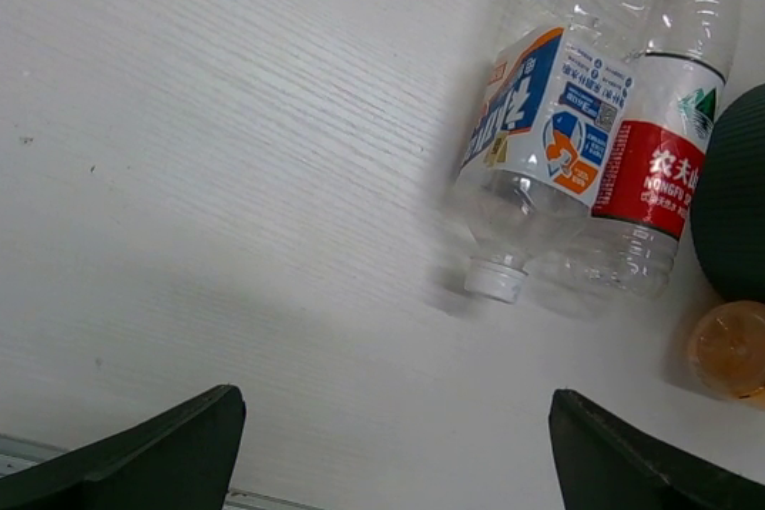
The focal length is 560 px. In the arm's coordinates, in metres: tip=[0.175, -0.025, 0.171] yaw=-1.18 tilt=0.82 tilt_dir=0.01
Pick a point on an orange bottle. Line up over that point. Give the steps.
Orange bottle: pixel (751, 354)
Spot straight below the gripper: (291, 327)
Error right in the picture ≈ 0.267 m
Error up in the picture ≈ -0.020 m
Picture right, in the arm's axes = (cos(yaw), sin(yaw)) = (cos(-1.18), sin(-1.18)) = (0.381, -0.925)
Picture up, in the arm's axes = (-sin(yaw), cos(yaw)) = (0.925, 0.381)
Move = error right · picture right + error up · picture up = 0.267 · (0.381, -0.925) + (-0.020) · (0.925, 0.381) = (0.083, -0.255) m
Target = tip + move = (0.175, -0.025) + (0.083, -0.255) = (0.258, -0.280) m
Distance to move = √(0.083² + (-0.255)²) = 0.268 m
Lined up before the move (within 0.02 m)? 0.268 ≥ 0.02, so no
